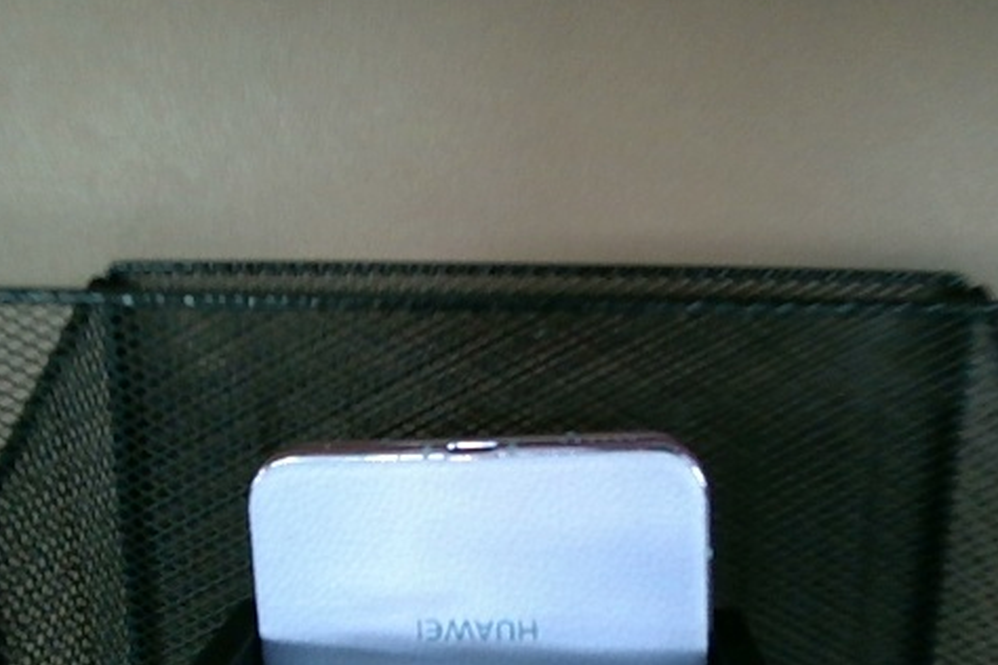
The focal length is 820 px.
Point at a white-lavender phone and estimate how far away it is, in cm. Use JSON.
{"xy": [485, 611], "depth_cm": 13.5}
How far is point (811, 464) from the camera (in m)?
0.238
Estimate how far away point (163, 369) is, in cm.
22.6
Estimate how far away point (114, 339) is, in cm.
22.0
